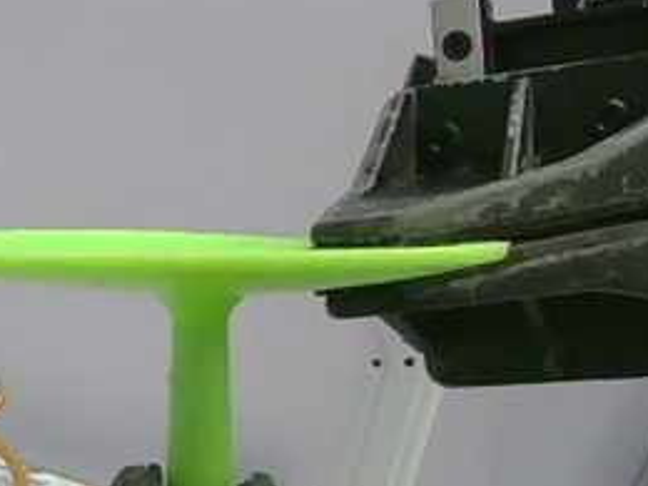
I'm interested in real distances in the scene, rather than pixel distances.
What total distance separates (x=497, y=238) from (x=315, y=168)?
740 mm

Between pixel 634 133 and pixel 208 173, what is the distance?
75.4 cm

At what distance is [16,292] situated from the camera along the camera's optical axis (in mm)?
967

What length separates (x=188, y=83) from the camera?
0.89 m

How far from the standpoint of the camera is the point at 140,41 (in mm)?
882

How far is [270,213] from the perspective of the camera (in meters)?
0.91

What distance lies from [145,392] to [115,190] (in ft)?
0.63

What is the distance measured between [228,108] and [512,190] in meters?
0.75

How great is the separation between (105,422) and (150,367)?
7.4 cm

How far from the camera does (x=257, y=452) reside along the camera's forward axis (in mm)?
990

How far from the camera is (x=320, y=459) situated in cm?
98.1

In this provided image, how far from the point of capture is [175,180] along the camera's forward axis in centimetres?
91.3

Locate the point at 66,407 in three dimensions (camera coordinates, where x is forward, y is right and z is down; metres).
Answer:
(0.991, -0.246, 0.156)

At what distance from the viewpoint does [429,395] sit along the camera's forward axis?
0.61 m

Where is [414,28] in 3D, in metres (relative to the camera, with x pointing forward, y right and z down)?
(0.853, 0.067, -0.162)

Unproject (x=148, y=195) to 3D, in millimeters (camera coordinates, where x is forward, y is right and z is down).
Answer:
(920, -152, -40)

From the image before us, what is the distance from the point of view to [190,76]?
88.6 centimetres
